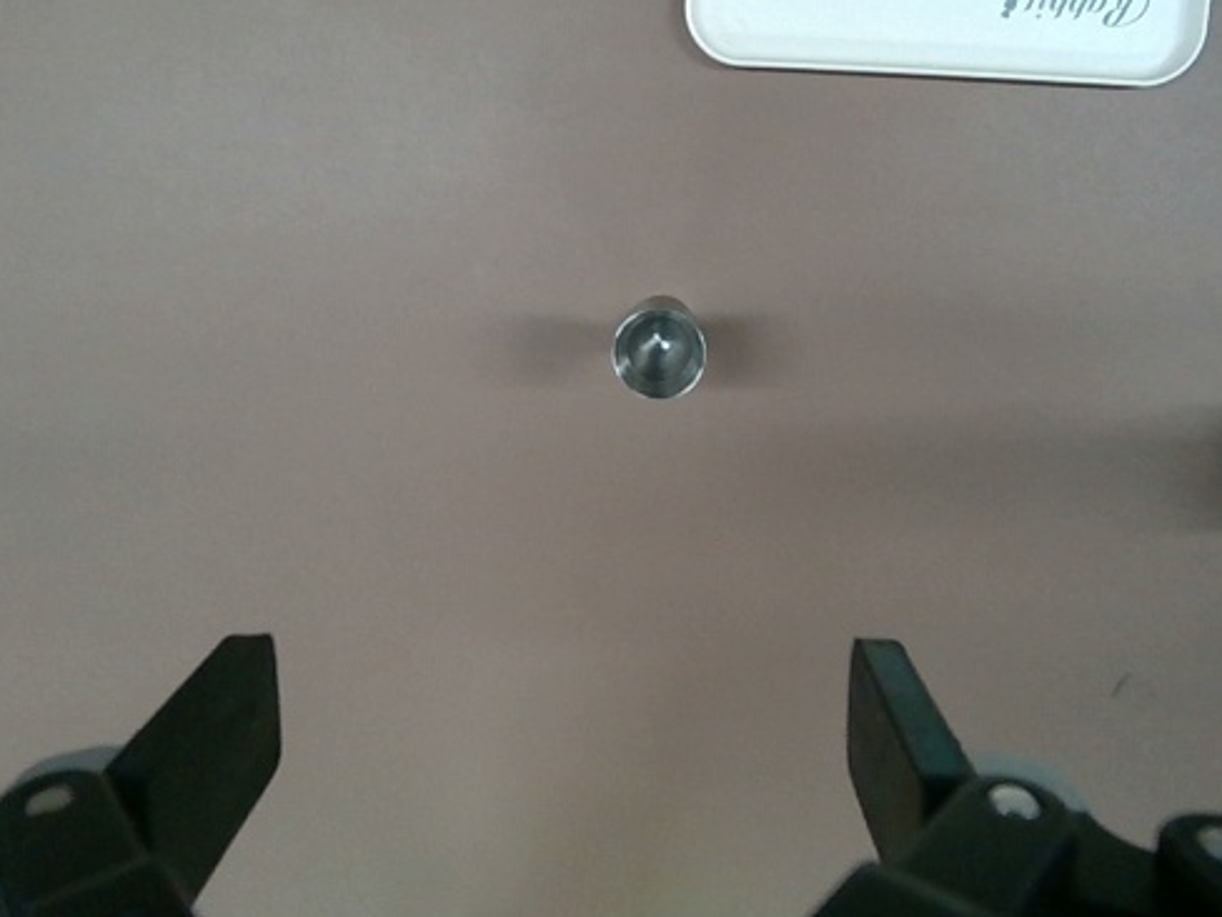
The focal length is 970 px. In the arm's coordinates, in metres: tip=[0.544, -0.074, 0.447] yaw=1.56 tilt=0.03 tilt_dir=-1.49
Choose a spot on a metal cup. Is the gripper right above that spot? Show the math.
Metal cup: at (657, 349)
Where the gripper would land: (627, 385)
Gap right in the picture ≈ 0.017 m
Gap up in the picture ≈ 0.020 m
Picture right, in the arm's axes = (cos(yaw), sin(yaw)) = (cos(1.56), sin(1.56)) = (0.011, 1.000)
Picture up, in the arm's axes = (-sin(yaw), cos(yaw)) = (-1.000, 0.011)
Move = gap right × picture right + gap up × picture up = 0.017 × (0.011, 1.000) + 0.020 × (-1.000, 0.011) = (-0.020, 0.017) m
Target = tip + move = (0.544, -0.074) + (-0.020, 0.017) = (0.524, -0.057) m
Distance to move = √((-0.020)² + 0.017²) = 0.026 m
Lined up (within 0.02 m)? 0.026 ≥ 0.02, so no
